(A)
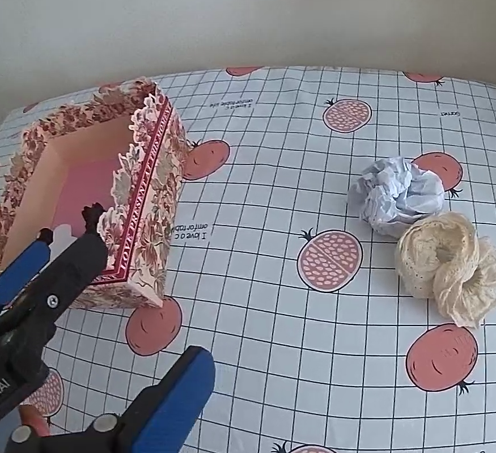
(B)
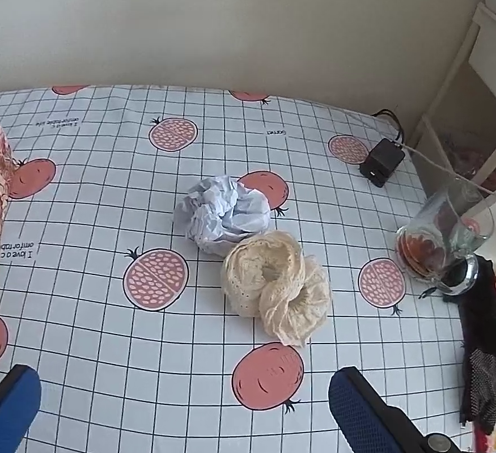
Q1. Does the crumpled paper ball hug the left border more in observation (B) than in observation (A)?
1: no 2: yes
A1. 2

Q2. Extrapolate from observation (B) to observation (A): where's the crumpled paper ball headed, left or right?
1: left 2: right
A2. 2

